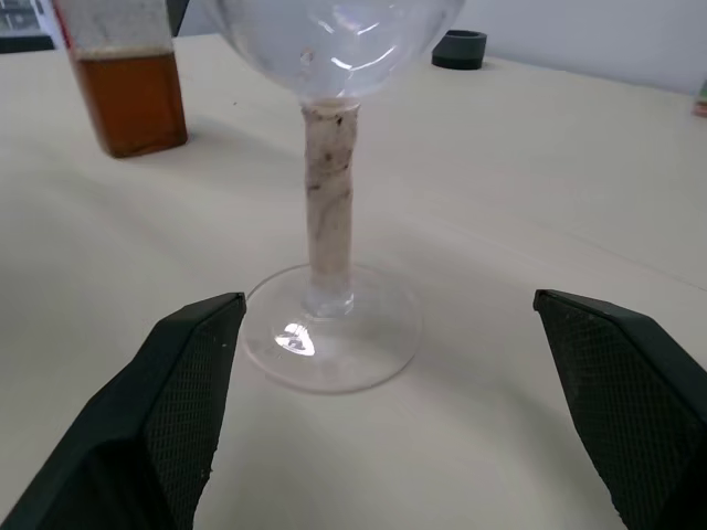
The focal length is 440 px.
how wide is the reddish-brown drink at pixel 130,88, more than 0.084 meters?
no

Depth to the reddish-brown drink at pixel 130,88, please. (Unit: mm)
Roughly 280 millimeters from the viewpoint.

